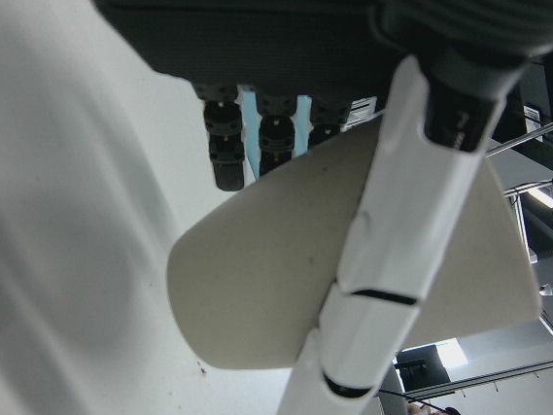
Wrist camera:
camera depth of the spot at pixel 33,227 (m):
0.159
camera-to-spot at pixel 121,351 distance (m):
0.188
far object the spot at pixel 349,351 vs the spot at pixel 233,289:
spot at pixel 233,289
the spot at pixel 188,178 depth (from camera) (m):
0.321
